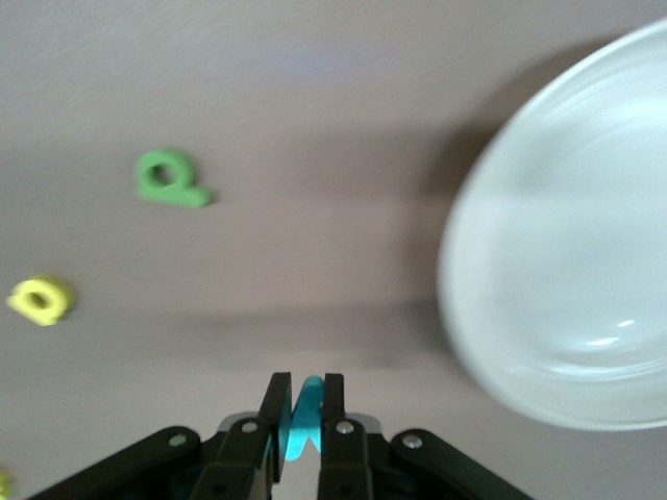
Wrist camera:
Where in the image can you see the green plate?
I don't see a green plate.
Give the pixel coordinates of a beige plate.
column 563, row 260
